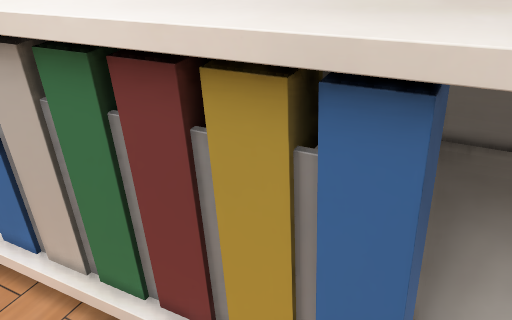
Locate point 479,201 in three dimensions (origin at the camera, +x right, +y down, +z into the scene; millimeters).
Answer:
(447, 83, 913)

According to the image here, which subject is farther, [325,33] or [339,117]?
[339,117]

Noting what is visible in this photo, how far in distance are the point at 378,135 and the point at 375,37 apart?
9.7 cm

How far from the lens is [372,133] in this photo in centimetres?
40.3

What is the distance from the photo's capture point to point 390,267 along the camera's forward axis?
18.14 inches

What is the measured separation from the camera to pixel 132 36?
0.45m

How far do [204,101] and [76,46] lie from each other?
204 mm

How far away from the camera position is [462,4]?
0.42 metres

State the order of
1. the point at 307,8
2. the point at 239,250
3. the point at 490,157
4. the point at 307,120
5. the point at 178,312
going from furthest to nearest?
the point at 490,157 > the point at 178,312 > the point at 239,250 > the point at 307,120 > the point at 307,8

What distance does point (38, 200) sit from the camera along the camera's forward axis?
29.50 inches

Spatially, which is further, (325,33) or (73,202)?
(73,202)

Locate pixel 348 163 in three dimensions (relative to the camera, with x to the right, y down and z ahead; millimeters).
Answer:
(87, 3, 429)

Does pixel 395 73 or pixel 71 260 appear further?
pixel 71 260

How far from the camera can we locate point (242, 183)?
0.51 meters

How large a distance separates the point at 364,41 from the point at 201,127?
0.24 metres

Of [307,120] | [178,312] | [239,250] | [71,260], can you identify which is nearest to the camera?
[307,120]

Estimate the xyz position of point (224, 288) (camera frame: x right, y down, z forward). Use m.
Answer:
(-0.043, 0.177, 0.628)

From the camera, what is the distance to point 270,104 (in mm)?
442

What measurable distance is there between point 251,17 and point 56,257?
0.61 meters

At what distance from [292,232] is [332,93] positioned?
0.582ft

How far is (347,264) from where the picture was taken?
1.597 ft

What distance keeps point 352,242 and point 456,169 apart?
660 mm

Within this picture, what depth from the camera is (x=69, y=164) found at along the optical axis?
25.89 inches
